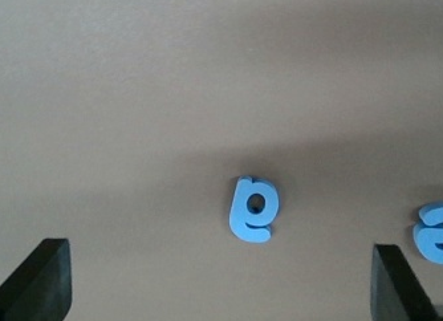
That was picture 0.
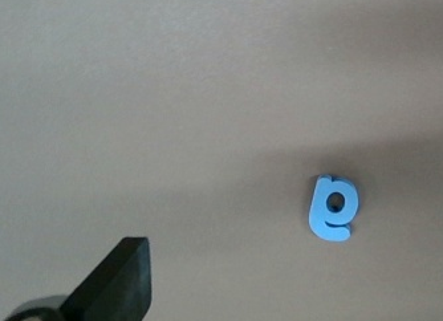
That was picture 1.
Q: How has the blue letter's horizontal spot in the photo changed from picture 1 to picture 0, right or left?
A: left
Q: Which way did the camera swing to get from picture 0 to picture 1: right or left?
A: left
